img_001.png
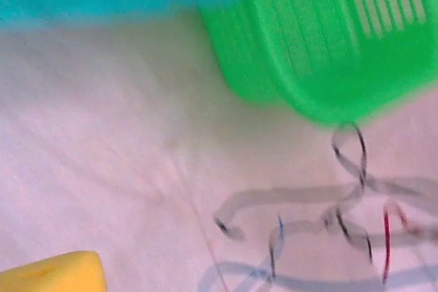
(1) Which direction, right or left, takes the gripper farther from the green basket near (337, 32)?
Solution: left
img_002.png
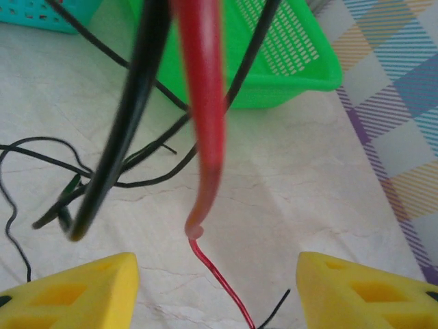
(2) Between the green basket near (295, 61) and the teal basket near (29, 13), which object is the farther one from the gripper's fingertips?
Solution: the green basket
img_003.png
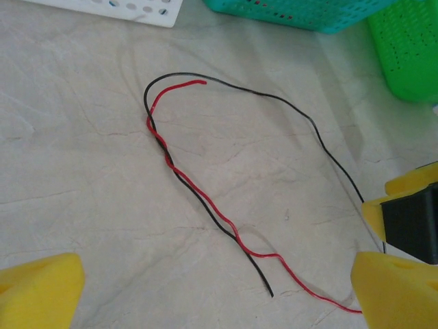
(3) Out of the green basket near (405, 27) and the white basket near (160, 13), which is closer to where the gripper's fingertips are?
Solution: the white basket
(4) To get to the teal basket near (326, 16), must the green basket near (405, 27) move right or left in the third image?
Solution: left
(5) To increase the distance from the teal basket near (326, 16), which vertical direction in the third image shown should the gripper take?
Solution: down
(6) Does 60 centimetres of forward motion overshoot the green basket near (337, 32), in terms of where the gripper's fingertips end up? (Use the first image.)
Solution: yes
